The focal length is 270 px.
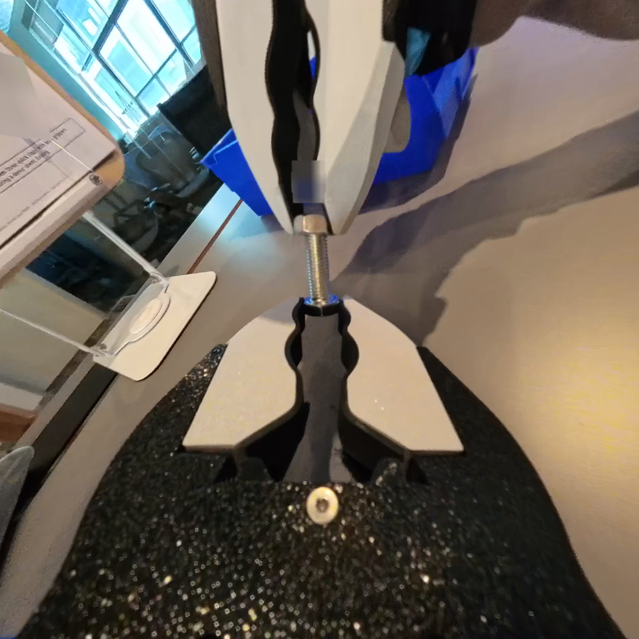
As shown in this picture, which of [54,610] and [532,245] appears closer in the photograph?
[54,610]

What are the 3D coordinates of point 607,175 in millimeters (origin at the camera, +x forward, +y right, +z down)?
(166, 178, -89)

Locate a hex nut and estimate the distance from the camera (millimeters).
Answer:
(311,224), 107 millimeters

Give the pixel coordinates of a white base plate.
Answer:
(162, 328)

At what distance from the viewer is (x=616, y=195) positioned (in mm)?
156

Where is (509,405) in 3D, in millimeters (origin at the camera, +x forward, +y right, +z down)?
(125, 89, 40)

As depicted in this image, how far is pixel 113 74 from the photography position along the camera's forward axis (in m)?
4.343

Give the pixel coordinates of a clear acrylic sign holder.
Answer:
(52, 166)

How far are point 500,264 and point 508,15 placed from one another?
0.121 m

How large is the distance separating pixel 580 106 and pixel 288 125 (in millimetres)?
258

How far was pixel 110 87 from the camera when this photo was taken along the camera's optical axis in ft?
14.864

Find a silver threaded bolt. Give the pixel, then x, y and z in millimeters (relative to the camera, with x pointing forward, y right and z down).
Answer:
[316, 266], at (116, -1, -23)

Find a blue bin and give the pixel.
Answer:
[418, 138]

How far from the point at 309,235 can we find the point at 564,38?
15.63 inches

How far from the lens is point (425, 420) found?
7.0 centimetres

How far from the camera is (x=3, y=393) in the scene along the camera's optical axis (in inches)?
99.79

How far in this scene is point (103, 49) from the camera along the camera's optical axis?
4.094 meters

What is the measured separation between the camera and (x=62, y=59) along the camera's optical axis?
4277 millimetres

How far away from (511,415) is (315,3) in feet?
0.562

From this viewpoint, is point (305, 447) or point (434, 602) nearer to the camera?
point (434, 602)

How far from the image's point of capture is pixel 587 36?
25.8cm

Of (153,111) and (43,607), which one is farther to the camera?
(153,111)
